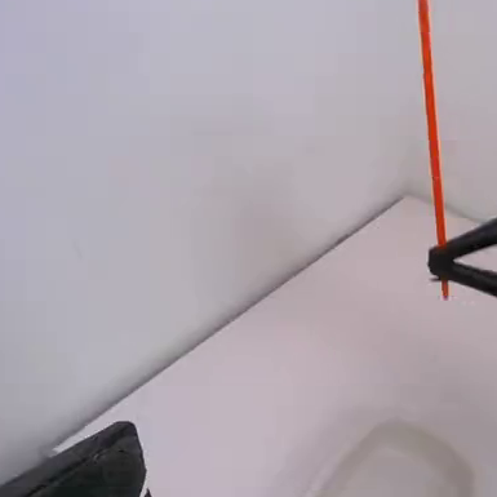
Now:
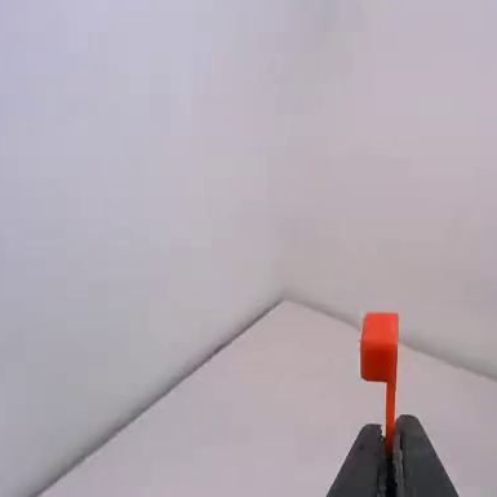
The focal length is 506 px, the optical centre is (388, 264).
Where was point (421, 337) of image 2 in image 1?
out of view
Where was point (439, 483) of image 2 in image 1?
on the gripper
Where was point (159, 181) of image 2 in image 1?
[279, 55]
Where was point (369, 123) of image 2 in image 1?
out of view
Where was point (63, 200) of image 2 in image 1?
[186, 71]
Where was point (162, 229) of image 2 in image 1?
[283, 109]
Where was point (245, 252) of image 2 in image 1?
[368, 141]
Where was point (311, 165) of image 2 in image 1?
[440, 46]
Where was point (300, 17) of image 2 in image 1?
out of view
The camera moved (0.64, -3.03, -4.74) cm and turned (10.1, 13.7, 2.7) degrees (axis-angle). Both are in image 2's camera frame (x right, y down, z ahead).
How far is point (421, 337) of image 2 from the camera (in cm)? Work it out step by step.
Same point in image 1: out of view, so can't triangulate
Depth by eye ~ 105.6 cm
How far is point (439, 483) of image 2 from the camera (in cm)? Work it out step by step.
Same point in image 1: it moves with the camera, so can't triangulate
Depth by eye ~ 6.8 cm
